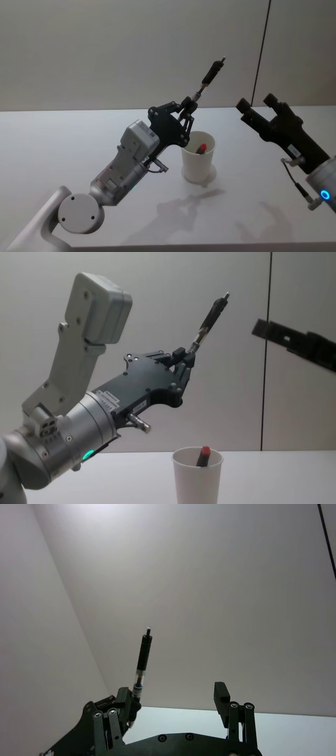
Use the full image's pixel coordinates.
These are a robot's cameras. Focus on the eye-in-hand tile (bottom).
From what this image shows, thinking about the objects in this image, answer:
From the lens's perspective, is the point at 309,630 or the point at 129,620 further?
the point at 129,620

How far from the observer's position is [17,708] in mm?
717

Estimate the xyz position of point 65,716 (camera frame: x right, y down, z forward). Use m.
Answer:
(-0.418, 0.357, 0.853)

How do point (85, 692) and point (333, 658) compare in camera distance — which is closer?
point (333, 658)

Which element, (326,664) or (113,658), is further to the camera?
(113,658)

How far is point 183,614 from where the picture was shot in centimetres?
65.2

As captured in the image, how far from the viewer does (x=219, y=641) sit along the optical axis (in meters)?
0.611

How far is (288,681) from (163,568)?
473 millimetres

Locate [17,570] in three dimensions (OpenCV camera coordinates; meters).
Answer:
(-0.574, -0.230, 0.793)

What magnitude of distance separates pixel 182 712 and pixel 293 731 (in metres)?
0.371

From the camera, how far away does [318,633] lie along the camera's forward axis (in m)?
0.460

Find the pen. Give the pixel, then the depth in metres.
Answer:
[143,656], 0.241 metres

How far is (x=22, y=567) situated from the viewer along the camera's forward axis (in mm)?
806

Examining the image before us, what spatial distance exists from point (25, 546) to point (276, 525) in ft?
2.967

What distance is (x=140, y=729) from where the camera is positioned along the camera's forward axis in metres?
0.765

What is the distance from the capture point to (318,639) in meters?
0.465

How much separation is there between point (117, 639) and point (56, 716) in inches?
15.32

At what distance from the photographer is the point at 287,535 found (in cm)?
43.4
